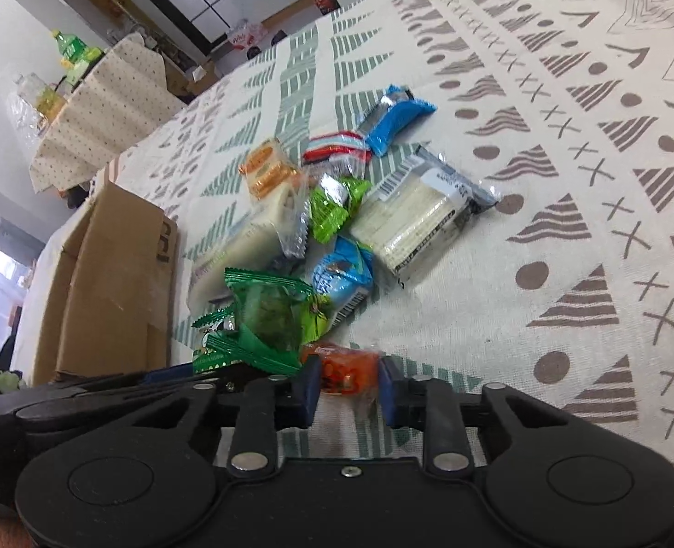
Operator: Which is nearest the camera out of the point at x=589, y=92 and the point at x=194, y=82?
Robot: The point at x=589, y=92
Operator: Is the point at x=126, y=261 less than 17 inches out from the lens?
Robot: Yes
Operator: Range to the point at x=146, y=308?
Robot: 10.4 inches
